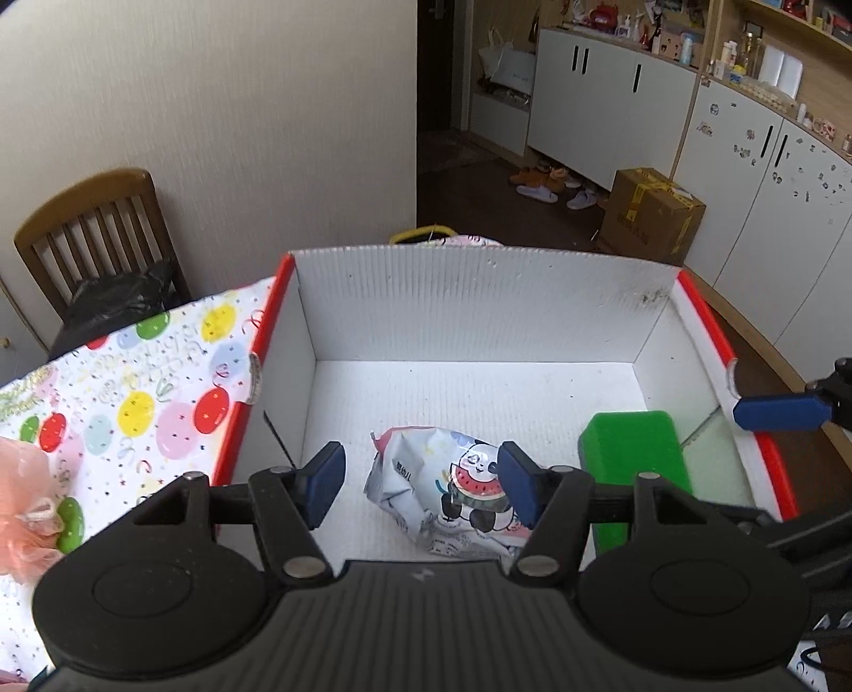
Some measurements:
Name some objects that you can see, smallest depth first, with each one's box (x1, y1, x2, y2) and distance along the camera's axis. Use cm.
white snack bag: [364, 427, 530, 565]; 22.2 cm
green block: [579, 411, 692, 554]; 23.1 cm
white open box: [216, 246, 797, 569]; 30.0 cm
white cabinet: [674, 81, 782, 285]; 106.5 cm
white cabinet: [614, 54, 696, 176]; 131.6 cm
brown cardboard box: [599, 168, 706, 266]; 136.3 cm
slipper: [566, 190, 597, 210]; 197.9 cm
slipper: [516, 185, 558, 203]; 199.7 cm
white paper bag: [479, 27, 513, 78]; 208.5 cm
slipper: [509, 167, 540, 185]; 211.4 cm

